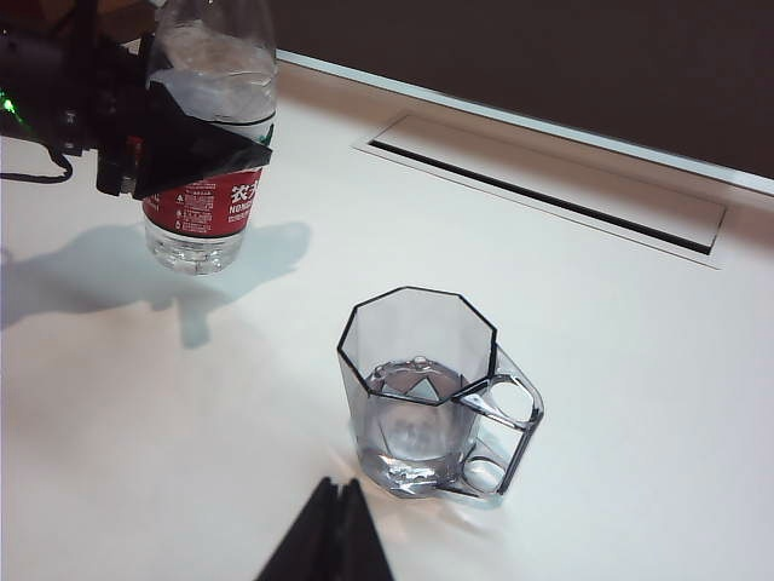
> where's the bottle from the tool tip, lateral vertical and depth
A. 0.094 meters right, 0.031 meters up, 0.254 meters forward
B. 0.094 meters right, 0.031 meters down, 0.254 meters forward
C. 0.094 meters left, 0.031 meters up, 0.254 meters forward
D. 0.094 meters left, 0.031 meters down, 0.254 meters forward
C
